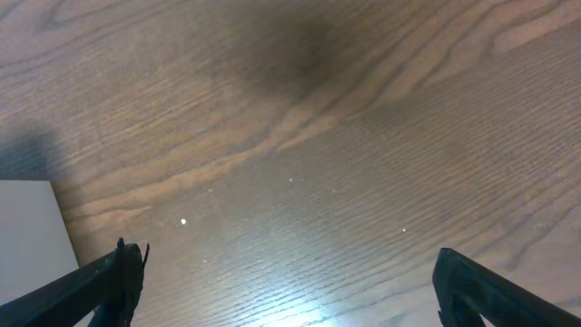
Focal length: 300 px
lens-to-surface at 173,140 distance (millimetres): 302
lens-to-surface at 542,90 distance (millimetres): 263
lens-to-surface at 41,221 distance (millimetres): 283
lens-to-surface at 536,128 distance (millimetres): 261
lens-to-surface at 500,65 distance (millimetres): 269
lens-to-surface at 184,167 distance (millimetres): 298
